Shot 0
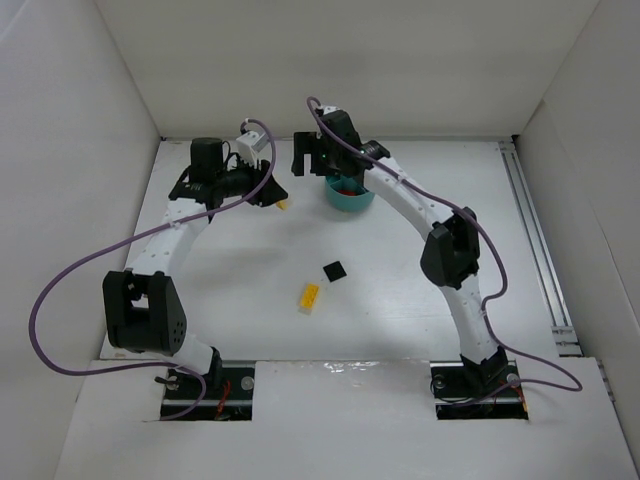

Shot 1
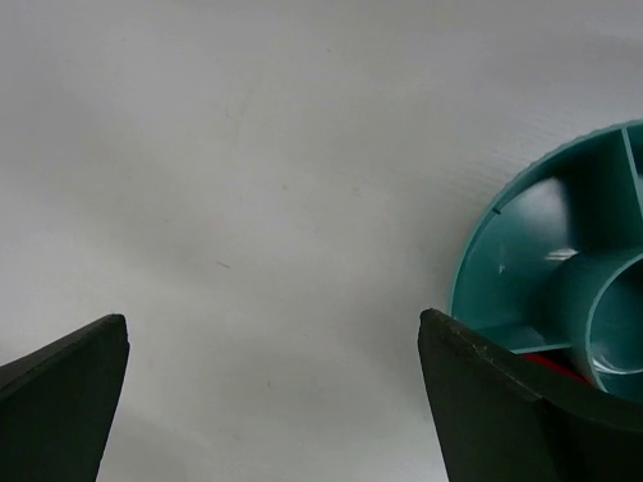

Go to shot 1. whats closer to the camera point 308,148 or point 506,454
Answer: Point 506,454.
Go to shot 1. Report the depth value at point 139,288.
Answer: 34.3 cm.
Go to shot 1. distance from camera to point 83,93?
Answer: 36.0 cm.
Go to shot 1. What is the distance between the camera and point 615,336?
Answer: 23.4 cm.
